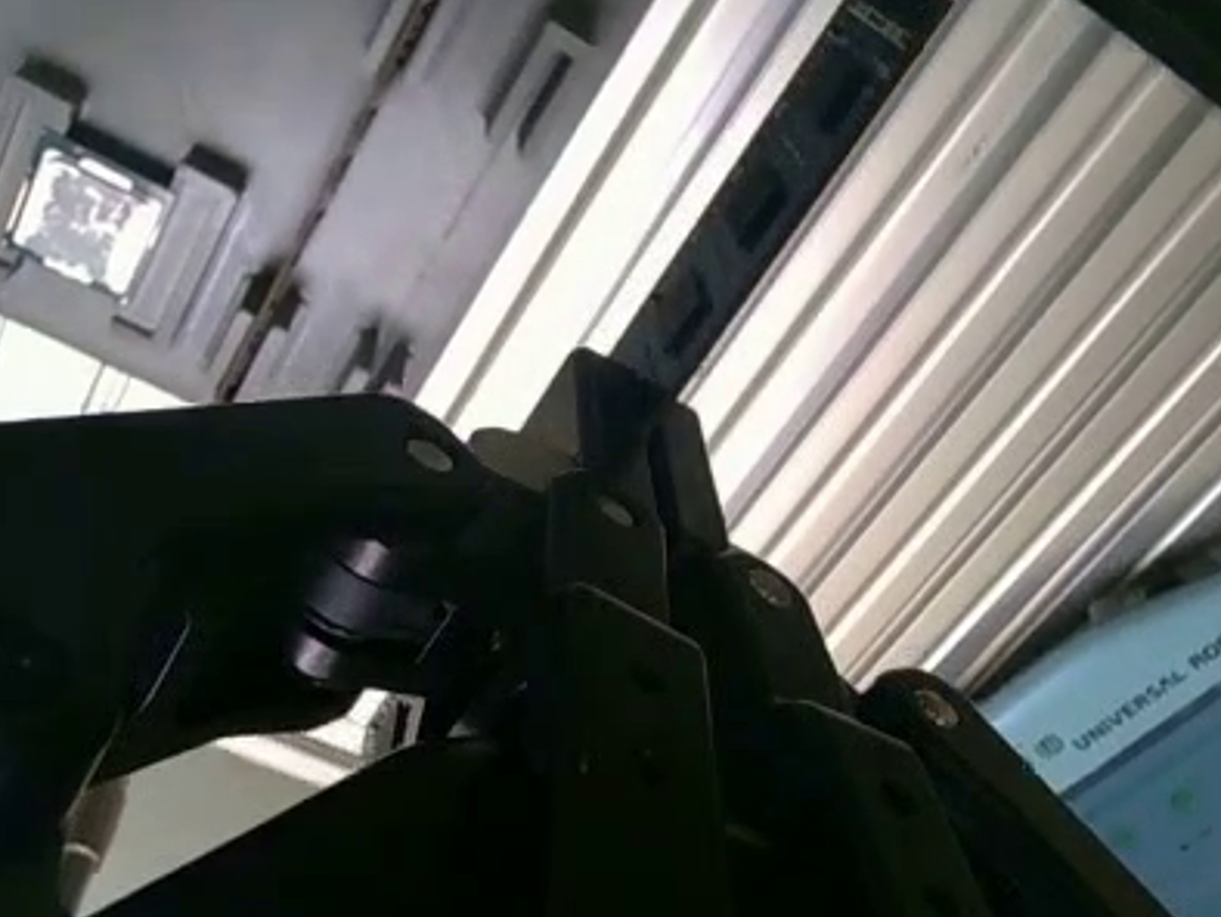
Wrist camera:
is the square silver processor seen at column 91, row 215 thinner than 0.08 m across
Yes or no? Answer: Yes.
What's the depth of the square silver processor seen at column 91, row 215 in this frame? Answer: ~333 mm.
